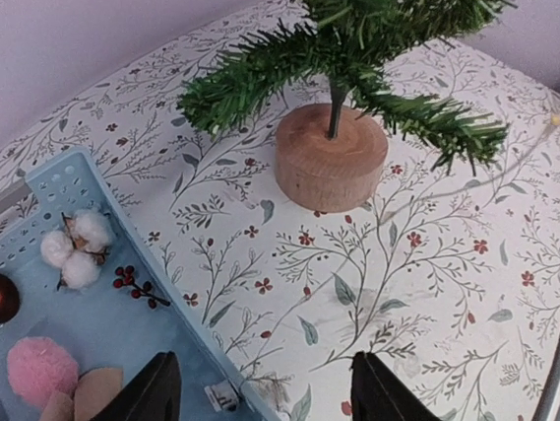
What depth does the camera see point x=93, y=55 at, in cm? 46.1
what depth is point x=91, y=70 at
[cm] 47.4
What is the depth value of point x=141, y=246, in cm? 20.0
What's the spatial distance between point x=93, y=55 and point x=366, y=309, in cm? 55.0
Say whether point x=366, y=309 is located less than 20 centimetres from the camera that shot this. No
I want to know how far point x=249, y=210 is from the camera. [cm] 31.9
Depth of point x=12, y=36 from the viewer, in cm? 32.8
